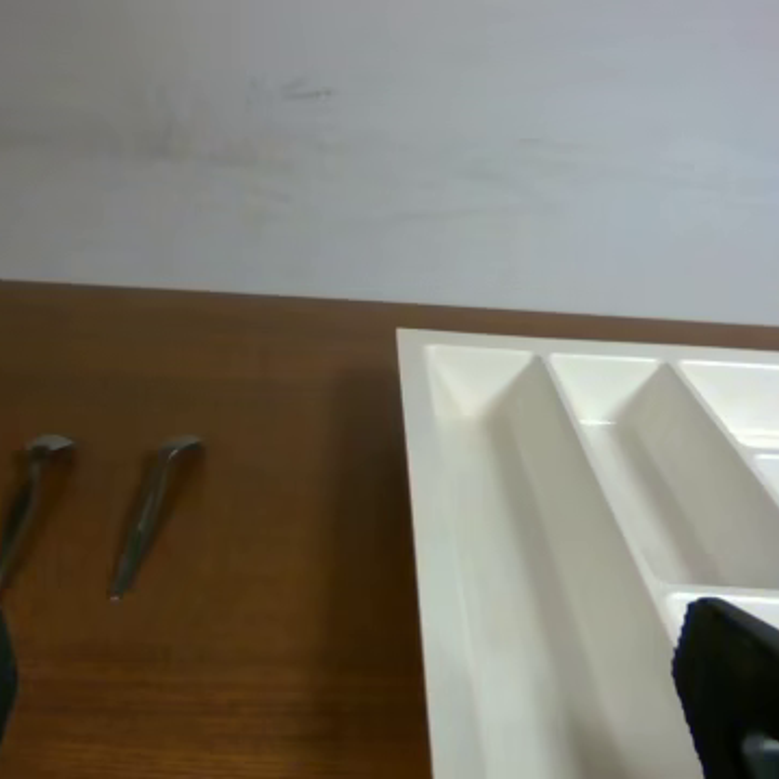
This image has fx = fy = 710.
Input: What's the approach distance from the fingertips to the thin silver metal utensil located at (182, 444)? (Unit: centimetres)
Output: 29.1 cm.
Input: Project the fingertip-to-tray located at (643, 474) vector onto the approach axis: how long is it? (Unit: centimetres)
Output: About 29.2 cm.
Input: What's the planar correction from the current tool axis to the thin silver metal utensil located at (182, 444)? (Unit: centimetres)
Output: The gripper should go 10.1 cm to the left and 14.1 cm down.
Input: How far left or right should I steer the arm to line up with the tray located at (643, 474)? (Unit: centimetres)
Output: 17.8 cm to the right.
